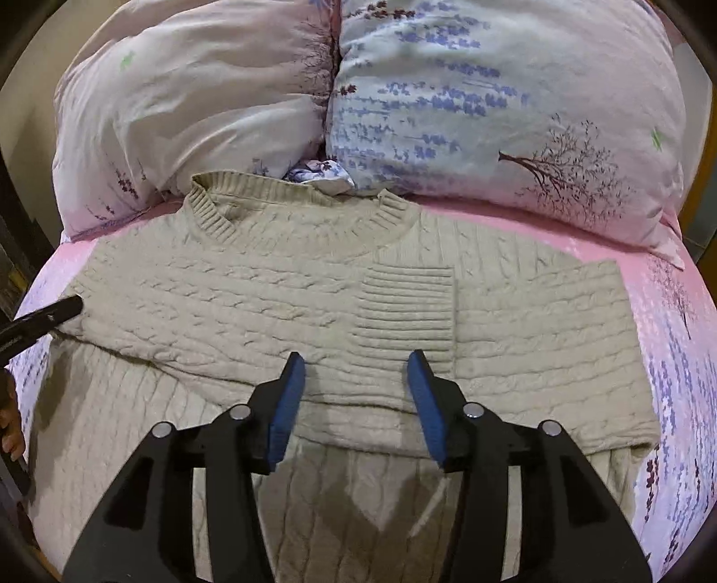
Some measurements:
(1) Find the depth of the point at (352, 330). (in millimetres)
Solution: 139mm, roughly.
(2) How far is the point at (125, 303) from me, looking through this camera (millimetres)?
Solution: I'd estimate 160mm.
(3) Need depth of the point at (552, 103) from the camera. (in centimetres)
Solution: About 12.7cm from the camera.
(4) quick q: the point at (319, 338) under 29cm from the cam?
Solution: Yes
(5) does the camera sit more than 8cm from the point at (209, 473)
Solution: No
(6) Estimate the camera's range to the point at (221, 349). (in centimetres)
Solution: 13.6cm, roughly.
